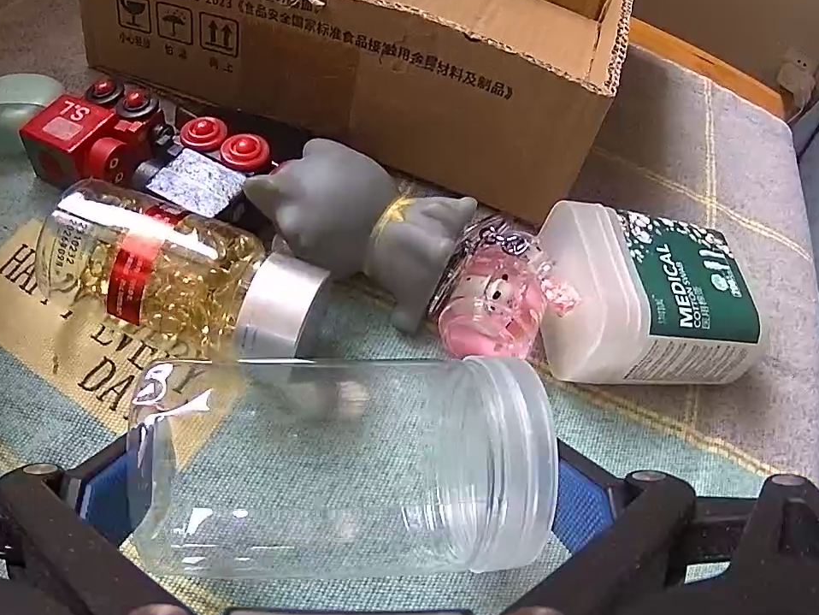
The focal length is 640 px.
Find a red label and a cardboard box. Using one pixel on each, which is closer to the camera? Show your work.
Red label: pixel (138, 249), depth ≈ 18.6 cm
Cardboard box: pixel (443, 29), depth ≈ 22.1 cm
Comparison: 18.6 < 22.1
Closer to the camera: red label
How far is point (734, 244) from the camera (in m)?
0.293
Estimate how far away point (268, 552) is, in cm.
10.8
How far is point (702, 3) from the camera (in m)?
1.156
